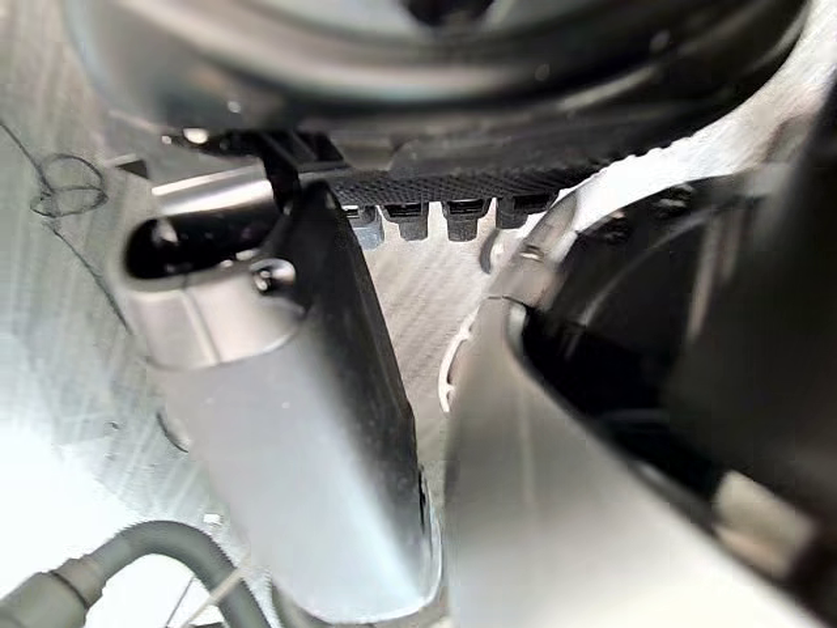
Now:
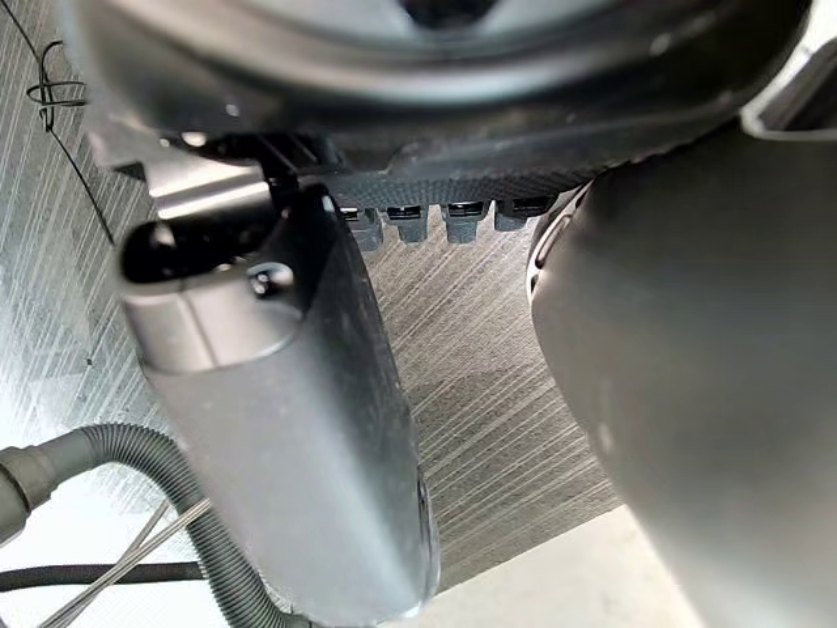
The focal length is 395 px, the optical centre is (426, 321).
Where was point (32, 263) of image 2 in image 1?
[53, 343]
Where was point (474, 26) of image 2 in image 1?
moved
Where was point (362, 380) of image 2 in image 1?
on the gripper
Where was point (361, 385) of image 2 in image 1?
on the gripper
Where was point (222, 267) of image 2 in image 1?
on the gripper
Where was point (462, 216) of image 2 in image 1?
on the gripper
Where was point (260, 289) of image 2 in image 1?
on the gripper
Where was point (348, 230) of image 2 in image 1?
on the gripper
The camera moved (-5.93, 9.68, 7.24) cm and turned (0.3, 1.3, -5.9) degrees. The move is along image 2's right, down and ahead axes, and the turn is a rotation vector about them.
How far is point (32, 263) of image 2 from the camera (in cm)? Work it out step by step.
Match in image 1: (53, 343)
Lens distortion: small
Without the rotation = (53, 343) rotated by (-0.3, -1.3, 5.9) degrees = (35, 306)
Parallax in y = 306 - 263 = 43 px
Pixels from centre = 306 - 321 = -15 px
Depth = (focal length · move down - pixels from centre · move ahead) / parallax = (395 · 9.68 - (-15) · 7.24) / 43 = (3823.6 - (-108.6)) / 43 = 3932.2 / 43 = 91.4 cm
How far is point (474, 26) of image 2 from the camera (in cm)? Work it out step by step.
Match in image 1: it moved, so can't triangulate
Depth by eye ≈ 3.9 cm
